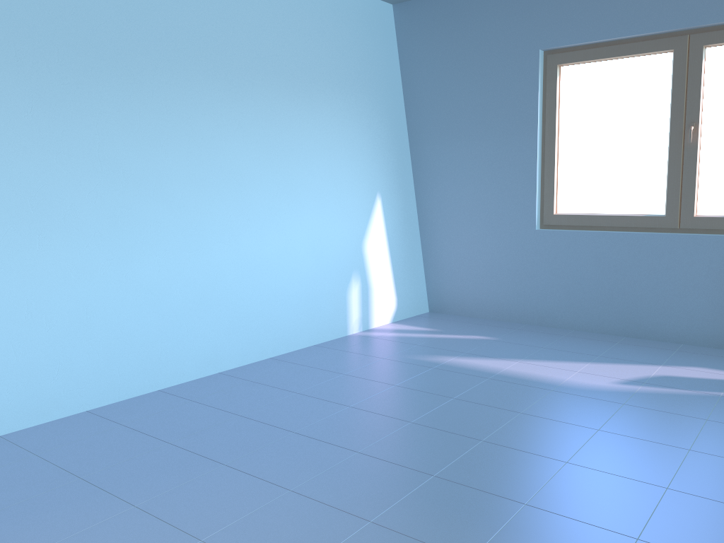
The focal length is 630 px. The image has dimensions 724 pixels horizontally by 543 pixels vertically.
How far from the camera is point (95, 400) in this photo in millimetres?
3073

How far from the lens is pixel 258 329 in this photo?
383 centimetres

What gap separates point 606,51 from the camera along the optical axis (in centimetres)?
418

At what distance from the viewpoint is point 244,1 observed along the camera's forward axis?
3.81m

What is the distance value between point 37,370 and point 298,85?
7.74 feet

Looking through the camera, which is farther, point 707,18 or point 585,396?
point 707,18

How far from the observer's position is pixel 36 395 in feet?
9.37

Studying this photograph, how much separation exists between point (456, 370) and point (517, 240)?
1.47 meters

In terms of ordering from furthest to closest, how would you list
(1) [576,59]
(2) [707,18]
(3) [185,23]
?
(1) [576,59] → (2) [707,18] → (3) [185,23]

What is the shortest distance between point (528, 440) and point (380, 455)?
630mm

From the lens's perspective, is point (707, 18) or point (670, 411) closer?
point (670, 411)

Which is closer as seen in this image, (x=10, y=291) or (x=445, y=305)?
(x=10, y=291)

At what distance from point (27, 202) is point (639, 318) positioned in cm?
369

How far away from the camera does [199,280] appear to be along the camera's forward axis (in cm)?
348

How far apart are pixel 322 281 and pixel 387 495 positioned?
86.8 inches

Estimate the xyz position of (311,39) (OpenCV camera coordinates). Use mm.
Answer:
(-345, -1583, 4273)

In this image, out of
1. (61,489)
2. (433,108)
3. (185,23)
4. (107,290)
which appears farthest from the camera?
(433,108)

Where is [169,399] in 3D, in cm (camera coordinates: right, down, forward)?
(-98, 65, 318)

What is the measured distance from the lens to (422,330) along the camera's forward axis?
15.0 ft

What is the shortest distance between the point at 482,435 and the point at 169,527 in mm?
1317

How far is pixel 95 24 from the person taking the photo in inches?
120

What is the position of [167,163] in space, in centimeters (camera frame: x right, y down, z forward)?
(-102, -57, 331)

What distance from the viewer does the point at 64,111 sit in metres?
2.89
